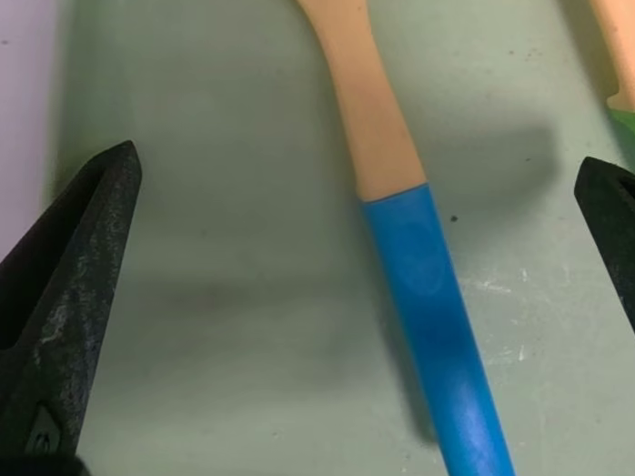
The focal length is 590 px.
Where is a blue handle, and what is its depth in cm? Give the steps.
Pixel: (404, 217)
Edge pixels: (414, 360), (474, 341)
Span in the image = √((474 - 414)² + (360 - 341)²) = 63 px
Actual span ≈ 1.3 cm
Depth = focal length × actual span / span in the image = 590 × 1.3 / 63 = 12.2 cm
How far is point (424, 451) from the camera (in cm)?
14.6
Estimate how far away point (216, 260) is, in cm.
13.1
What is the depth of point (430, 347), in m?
0.124
